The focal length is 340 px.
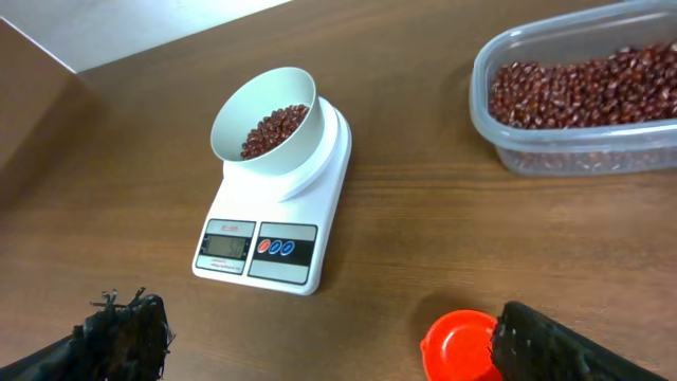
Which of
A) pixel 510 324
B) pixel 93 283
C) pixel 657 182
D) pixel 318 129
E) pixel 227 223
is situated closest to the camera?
pixel 510 324

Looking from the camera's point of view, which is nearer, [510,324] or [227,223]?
[510,324]

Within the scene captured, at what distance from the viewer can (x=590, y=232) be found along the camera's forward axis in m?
0.246

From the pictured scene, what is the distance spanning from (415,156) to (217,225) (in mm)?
223

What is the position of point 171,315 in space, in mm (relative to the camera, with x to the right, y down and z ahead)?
(-175, 135, 366)

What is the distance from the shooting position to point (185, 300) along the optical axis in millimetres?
368

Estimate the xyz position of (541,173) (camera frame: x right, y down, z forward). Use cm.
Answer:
(16.4, -1.4, 27.3)

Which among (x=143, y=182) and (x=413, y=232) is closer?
(x=413, y=232)

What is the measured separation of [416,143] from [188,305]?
0.293 metres

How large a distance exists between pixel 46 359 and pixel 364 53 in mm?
463

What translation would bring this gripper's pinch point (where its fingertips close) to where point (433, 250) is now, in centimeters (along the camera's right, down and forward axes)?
(8.2, 1.6, 19.2)

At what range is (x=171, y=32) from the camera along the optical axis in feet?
2.465

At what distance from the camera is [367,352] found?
26.7cm

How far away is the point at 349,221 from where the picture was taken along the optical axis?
0.334 metres

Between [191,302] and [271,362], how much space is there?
0.123 metres

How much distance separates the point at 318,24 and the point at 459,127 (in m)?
0.325

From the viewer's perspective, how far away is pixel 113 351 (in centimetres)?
7.3

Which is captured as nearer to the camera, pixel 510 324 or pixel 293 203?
pixel 510 324

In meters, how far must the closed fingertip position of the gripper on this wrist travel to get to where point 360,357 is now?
0.199

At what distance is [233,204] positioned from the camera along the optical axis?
1.237 ft

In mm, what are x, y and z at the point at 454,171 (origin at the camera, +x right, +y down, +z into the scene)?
(109, -16, 315)

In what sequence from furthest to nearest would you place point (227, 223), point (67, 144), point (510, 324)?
point (67, 144) → point (227, 223) → point (510, 324)

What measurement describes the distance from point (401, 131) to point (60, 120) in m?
0.848

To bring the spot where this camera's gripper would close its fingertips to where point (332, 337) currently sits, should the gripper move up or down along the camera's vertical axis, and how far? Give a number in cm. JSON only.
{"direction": "down", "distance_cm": 8.7}

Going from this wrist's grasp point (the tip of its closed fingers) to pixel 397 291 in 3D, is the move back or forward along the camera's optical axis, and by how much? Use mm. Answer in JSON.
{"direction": "forward", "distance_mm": 187}

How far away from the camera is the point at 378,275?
0.295 meters

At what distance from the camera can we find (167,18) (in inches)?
28.45
